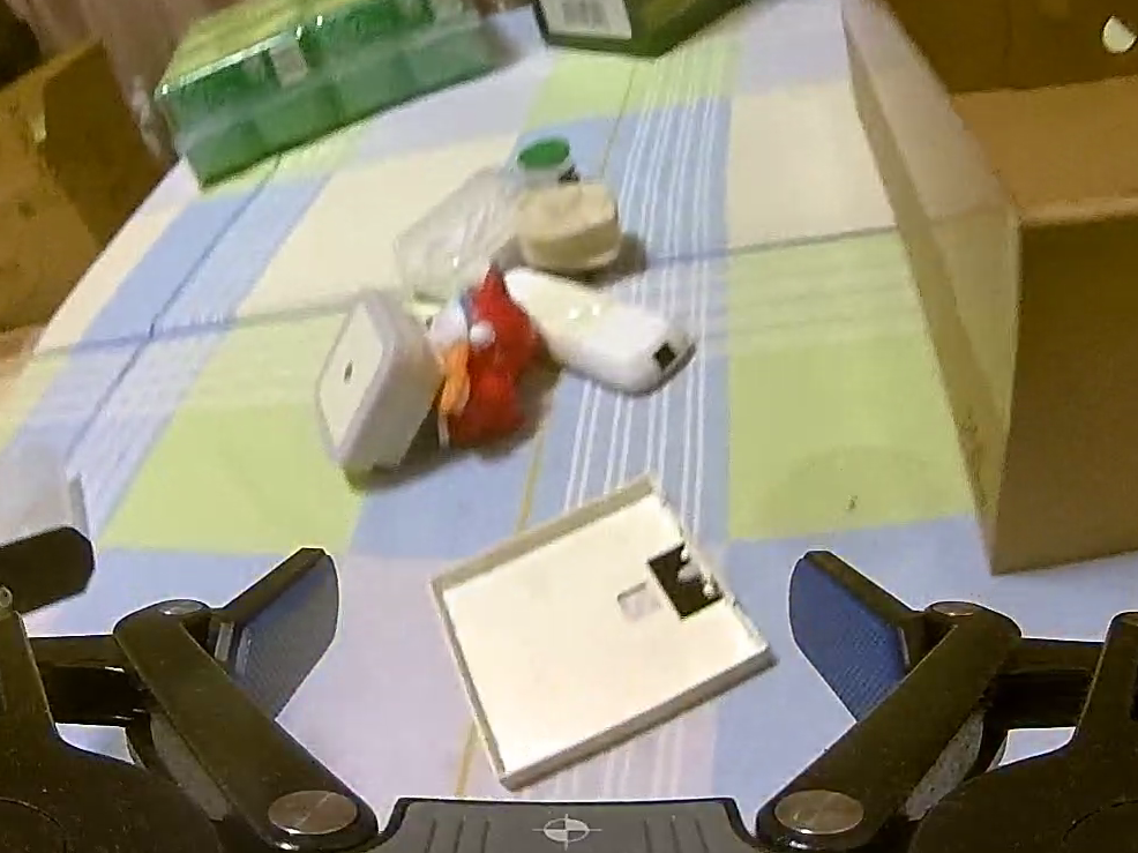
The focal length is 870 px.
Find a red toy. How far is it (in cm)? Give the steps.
Pixel: (480, 404)
Edges: (470, 446), (503, 277)
Size in the image = √((503 − 470)² + (446 − 277)²) = 172 px
Real size ≈ 7.3 cm
Distance from the camera = focal length × real size ÷ size in the image = 870 × 7.3 ÷ 172 = 36.9 cm
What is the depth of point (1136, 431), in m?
0.195
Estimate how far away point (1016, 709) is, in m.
0.079
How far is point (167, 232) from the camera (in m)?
0.628
